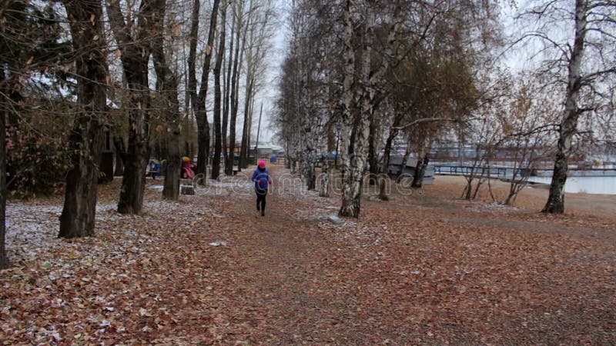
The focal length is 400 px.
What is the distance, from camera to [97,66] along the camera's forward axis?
242 inches

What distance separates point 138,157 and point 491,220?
10.4 metres

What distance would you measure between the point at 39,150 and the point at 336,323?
7.93 m

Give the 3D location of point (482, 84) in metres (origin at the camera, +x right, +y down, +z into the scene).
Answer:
(7.64, -3.90, 17.61)

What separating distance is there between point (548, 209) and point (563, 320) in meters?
11.1

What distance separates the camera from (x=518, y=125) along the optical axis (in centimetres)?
1831

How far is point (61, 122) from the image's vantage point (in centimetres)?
602

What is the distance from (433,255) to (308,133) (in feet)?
48.9

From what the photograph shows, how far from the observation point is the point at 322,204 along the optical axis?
15016 millimetres

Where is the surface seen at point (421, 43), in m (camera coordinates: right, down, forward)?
(3.58, -4.09, 12.68)

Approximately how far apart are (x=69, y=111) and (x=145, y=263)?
2.52 m

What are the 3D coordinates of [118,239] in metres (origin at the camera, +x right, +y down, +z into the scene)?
(-3.34, 1.17, 7.08)

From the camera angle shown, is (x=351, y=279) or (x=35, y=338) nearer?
(x=35, y=338)

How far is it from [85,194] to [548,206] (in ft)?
47.0

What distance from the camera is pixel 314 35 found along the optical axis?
12656 mm

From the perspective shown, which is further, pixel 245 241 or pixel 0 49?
pixel 245 241

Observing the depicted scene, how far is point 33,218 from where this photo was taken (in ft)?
26.9

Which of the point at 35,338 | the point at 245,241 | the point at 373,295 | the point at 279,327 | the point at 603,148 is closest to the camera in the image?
the point at 35,338

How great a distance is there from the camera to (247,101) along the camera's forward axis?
32.8 metres

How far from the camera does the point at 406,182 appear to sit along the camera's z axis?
27562 mm

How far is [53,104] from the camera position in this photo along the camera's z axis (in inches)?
193

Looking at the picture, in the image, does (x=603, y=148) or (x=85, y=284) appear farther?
(x=603, y=148)

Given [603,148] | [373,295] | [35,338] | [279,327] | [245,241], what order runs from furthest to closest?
[603,148], [245,241], [373,295], [279,327], [35,338]
